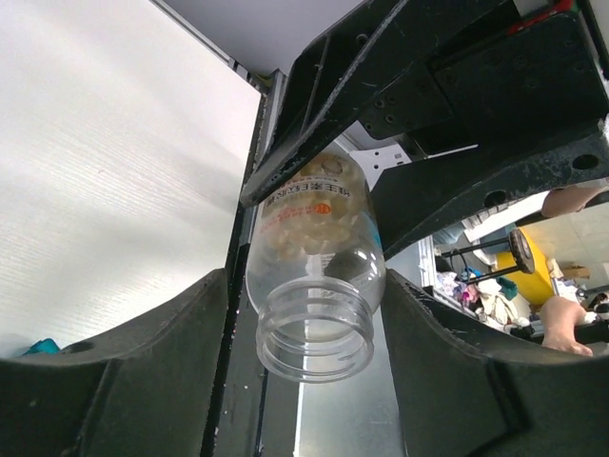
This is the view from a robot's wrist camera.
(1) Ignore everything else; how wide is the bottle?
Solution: 4.8 cm
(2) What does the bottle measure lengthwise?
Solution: 7.6 cm
